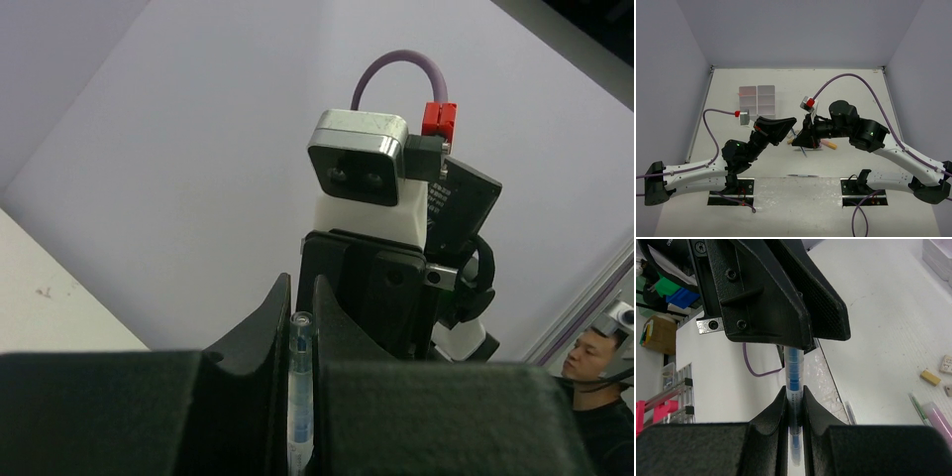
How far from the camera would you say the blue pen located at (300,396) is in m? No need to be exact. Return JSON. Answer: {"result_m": 0.11}
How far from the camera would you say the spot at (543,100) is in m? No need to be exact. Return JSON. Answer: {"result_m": 0.70}
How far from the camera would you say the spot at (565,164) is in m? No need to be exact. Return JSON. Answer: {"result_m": 0.70}
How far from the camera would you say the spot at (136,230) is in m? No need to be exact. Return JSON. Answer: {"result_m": 0.80}
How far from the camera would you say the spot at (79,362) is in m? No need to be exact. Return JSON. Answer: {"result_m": 0.03}
